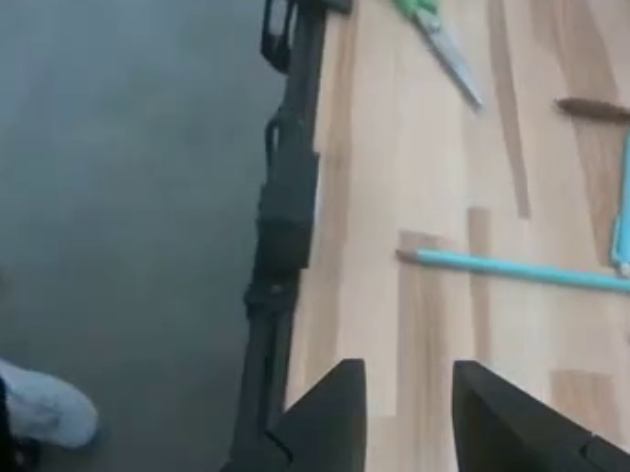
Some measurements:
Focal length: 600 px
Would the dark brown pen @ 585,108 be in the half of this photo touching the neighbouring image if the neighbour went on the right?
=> yes
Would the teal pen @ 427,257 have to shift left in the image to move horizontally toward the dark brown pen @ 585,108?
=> no
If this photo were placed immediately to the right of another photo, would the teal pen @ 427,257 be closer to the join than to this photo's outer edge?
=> no
